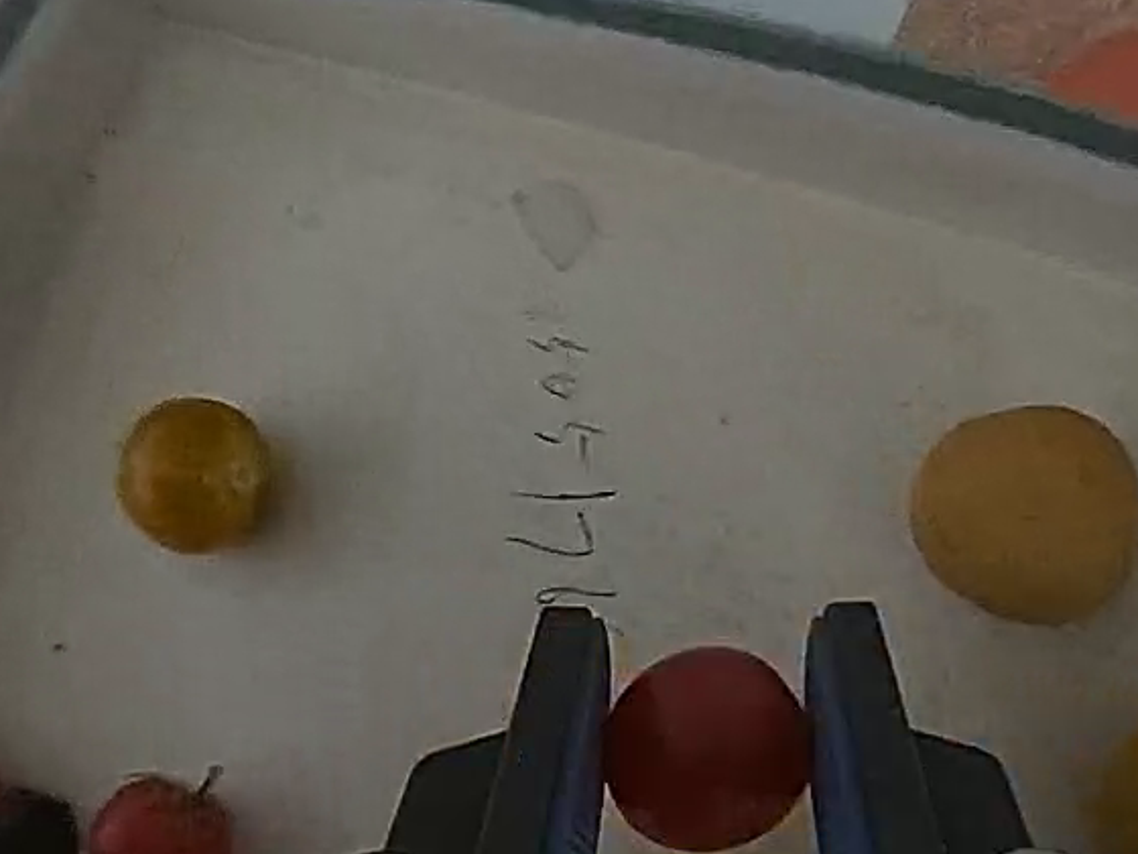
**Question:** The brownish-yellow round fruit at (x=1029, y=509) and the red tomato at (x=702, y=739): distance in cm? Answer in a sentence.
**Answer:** Measured in 3D, the distance from the brownish-yellow round fruit at (x=1029, y=509) to the red tomato at (x=702, y=739) is 4.2 centimeters.

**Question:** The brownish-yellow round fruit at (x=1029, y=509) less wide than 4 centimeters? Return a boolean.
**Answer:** True

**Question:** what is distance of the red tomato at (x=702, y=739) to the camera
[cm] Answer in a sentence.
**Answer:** The scene depth at the red tomato at (x=702, y=739) is 10.8 centimeters.

